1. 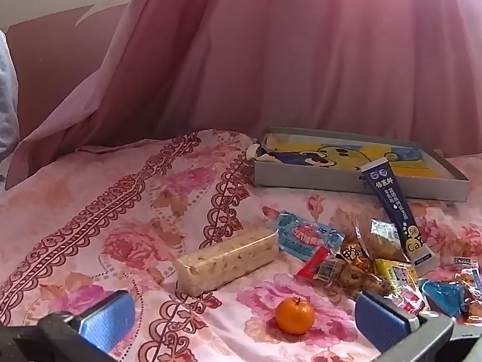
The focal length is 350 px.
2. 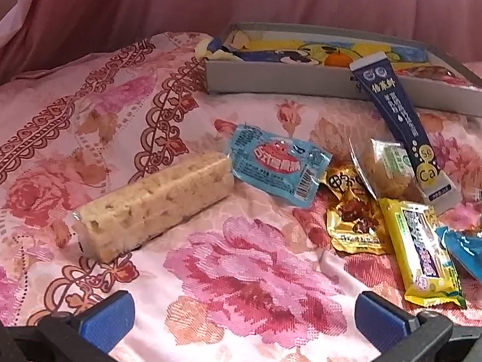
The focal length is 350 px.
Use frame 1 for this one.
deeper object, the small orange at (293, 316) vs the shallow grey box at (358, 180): The shallow grey box
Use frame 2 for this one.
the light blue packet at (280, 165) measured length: 8.8 centimeters
